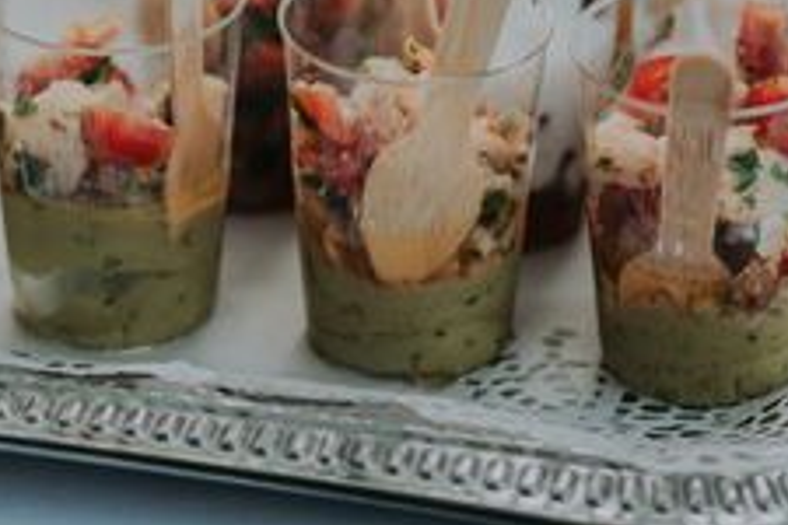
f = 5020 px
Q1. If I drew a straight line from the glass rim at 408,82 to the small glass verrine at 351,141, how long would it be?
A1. Approximately 1.6 cm.

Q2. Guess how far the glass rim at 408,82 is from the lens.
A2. Approximately 96.8 cm.

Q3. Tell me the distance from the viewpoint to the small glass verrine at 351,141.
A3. Approximately 97.1 cm.

